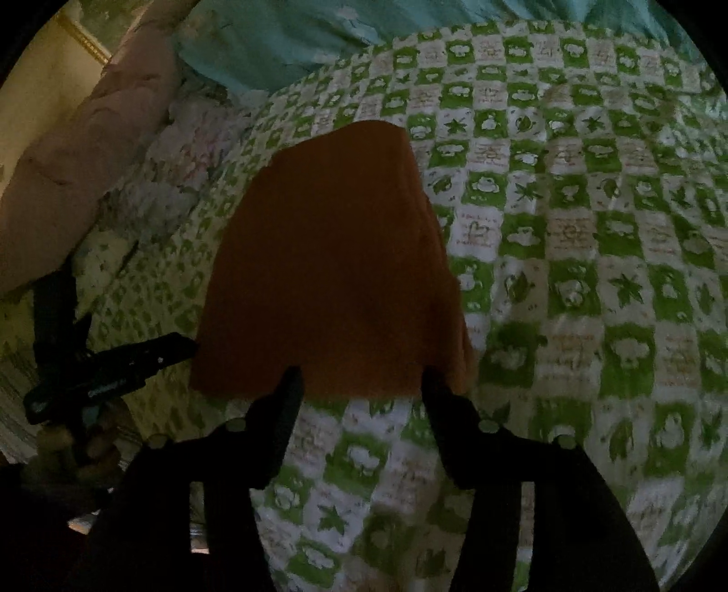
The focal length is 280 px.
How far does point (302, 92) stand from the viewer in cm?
39.7

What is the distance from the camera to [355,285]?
0.179 m

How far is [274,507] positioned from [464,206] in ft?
0.936

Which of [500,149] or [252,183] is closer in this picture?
[500,149]

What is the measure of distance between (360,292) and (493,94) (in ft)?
0.893

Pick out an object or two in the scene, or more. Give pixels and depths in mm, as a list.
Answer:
- green-and-white checkered bedspread (568, 237): 158 mm
- floral blanket (181, 150): 434 mm
- orange cloth (331, 264): 194 mm

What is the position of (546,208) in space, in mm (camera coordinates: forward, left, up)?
(179, -145, 72)

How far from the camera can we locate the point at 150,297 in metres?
0.408

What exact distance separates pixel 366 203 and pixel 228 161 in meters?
0.438

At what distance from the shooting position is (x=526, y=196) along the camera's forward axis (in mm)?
195

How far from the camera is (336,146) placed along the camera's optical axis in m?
0.258

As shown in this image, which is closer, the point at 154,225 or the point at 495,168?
the point at 495,168

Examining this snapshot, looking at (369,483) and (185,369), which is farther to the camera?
(185,369)

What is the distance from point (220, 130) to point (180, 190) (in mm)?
149

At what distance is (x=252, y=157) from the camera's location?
0.427 meters

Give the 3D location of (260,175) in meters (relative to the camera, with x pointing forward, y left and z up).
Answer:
(0.318, 0.130, 0.158)

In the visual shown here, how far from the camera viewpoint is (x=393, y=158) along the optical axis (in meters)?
0.213

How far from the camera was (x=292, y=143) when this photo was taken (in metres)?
0.373
